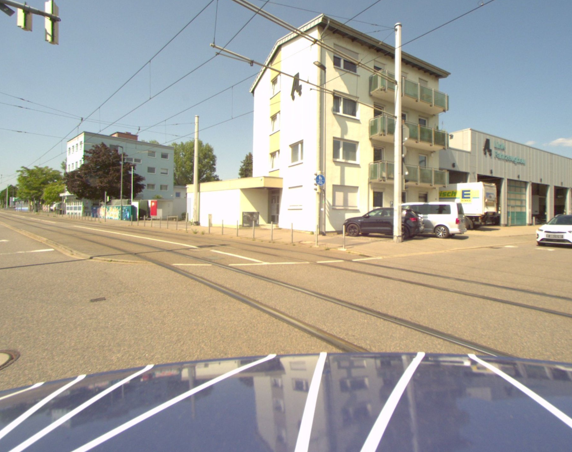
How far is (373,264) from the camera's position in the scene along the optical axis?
882 centimetres

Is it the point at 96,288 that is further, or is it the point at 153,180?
the point at 153,180

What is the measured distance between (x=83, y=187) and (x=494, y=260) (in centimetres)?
5051

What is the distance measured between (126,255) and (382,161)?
14816 mm

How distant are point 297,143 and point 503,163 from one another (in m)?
21.4

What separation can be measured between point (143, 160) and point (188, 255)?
56345 millimetres

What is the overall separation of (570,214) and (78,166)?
253ft

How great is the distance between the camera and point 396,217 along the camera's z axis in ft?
39.9

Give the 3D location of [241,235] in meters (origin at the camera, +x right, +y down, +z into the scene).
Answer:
(-2.40, 0.52, 17.36)

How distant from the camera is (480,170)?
76.0 ft

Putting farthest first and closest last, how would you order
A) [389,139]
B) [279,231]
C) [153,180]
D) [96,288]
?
[153,180]
[279,231]
[389,139]
[96,288]

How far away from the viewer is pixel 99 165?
4623 cm

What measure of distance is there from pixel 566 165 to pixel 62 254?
48234 mm

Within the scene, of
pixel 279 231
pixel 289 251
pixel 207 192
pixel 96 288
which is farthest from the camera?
pixel 207 192

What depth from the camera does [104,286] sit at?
22.6ft

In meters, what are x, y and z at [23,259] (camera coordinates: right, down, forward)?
(-8.55, 1.06, 10.98)

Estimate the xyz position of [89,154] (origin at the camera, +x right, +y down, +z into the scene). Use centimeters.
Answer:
(-3315, -1253, 5419)

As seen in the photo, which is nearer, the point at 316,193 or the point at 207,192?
the point at 316,193

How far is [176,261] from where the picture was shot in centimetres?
968

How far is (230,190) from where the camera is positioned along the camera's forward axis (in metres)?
21.8

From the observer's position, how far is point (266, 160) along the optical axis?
2217 cm

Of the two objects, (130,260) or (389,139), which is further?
(389,139)

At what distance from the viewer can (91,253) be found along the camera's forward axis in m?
11.4
